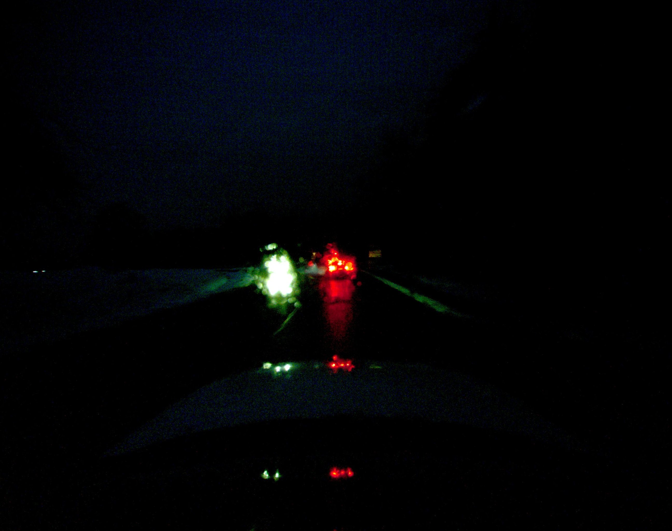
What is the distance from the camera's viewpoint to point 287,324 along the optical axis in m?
6.61

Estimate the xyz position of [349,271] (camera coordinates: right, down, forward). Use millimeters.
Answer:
(868, 663, 23637)

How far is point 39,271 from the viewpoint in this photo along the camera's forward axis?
55670 millimetres

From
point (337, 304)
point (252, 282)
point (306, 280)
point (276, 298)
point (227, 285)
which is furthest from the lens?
point (306, 280)

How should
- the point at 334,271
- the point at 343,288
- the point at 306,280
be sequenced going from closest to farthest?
the point at 343,288
the point at 334,271
the point at 306,280

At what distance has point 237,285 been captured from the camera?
17779 mm

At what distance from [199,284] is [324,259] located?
615 inches

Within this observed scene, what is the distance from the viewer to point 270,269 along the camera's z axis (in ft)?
118

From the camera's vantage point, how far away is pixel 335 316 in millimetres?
7175

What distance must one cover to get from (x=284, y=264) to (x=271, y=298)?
25871 mm

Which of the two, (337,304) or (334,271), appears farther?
(334,271)

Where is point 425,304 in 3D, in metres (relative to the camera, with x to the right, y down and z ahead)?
(3.00, 1.42, 8.92)

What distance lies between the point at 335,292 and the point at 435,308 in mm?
5557

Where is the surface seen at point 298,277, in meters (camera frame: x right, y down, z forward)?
(-5.15, 1.66, 30.59)

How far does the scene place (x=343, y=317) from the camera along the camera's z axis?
697 cm

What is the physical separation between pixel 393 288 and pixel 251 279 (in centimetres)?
1475

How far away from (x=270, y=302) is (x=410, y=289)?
22.0 feet

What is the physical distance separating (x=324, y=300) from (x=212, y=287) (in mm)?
12606

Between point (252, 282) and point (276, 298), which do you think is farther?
point (252, 282)

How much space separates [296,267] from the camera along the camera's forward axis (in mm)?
30593

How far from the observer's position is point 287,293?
1262cm

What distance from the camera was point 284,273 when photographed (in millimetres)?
36208
